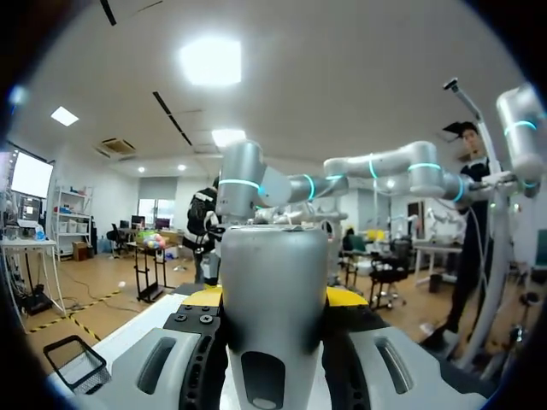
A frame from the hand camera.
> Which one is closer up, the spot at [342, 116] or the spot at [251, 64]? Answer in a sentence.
The spot at [251, 64] is nearer the lens.
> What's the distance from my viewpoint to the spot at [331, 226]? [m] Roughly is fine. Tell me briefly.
Around 2.2 m.
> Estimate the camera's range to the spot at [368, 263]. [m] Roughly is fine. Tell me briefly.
Around 3.3 m.
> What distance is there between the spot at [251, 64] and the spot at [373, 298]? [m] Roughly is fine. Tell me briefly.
About 3.4 m apart.
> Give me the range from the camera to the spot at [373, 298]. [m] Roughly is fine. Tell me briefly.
Roughly 2.2 m from the viewpoint.
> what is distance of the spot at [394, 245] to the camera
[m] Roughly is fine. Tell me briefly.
Depth: 2.4 m.
